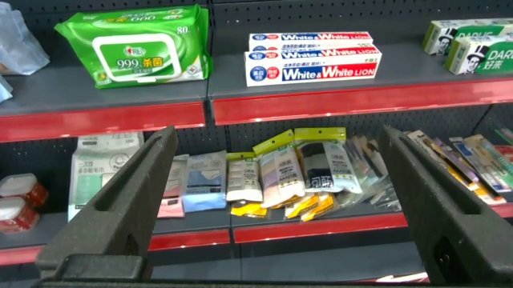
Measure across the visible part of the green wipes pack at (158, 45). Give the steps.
True span ≈ 19.1 cm
Edges: (74, 51), (206, 43)
Apparent span = √((206 - 74)² + (51 - 43)²) = 132 px
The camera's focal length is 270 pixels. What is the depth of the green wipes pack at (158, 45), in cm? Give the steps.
Depth = focal length × true span / apparent span = 270 × 19.1 / 132 = 39.1 cm
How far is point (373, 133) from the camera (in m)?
0.880
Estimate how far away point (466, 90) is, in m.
0.436
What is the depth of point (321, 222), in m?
0.701
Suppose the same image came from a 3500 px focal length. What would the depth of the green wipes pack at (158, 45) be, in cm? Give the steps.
Depth = focal length × true span / apparent span = 3500 × 19.1 / 132 = 506.4 cm
